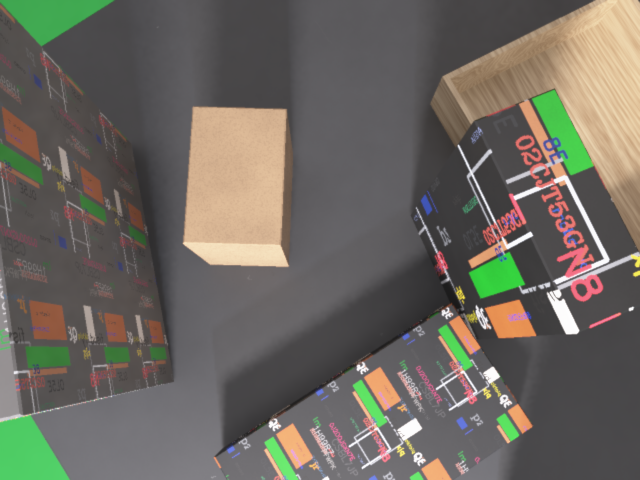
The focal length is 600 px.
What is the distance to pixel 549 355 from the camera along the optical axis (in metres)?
0.413

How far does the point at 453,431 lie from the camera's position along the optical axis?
0.371m

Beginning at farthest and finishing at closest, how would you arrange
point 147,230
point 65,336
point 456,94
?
point 147,230 > point 456,94 > point 65,336

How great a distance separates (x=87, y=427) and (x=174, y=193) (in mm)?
170

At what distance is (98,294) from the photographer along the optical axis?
0.985ft

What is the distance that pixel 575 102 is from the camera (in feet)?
1.452

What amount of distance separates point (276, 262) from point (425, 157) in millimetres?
134

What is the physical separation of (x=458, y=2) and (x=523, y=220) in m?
0.279

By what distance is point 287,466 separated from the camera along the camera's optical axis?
36.8 cm

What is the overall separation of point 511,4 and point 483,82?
0.070 meters

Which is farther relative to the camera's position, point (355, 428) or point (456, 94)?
point (456, 94)

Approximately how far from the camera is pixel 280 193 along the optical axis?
345mm

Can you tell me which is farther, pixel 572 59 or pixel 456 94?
pixel 572 59

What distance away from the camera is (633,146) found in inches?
17.19

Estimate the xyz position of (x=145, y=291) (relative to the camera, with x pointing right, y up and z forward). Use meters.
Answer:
(-0.113, -0.033, 0.388)

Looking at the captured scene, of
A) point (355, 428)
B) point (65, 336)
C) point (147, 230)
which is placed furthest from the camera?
point (147, 230)

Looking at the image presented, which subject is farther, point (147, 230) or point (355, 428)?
point (147, 230)

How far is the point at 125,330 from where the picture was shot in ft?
1.083

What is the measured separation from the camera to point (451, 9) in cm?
46.0

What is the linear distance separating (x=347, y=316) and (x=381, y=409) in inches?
2.80

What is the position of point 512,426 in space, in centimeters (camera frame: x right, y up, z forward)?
(11.9, -11.5, 37.1)

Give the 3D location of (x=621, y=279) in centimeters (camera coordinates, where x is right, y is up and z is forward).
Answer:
(12.0, -1.6, 23.9)

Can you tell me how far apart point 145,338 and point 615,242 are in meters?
0.263
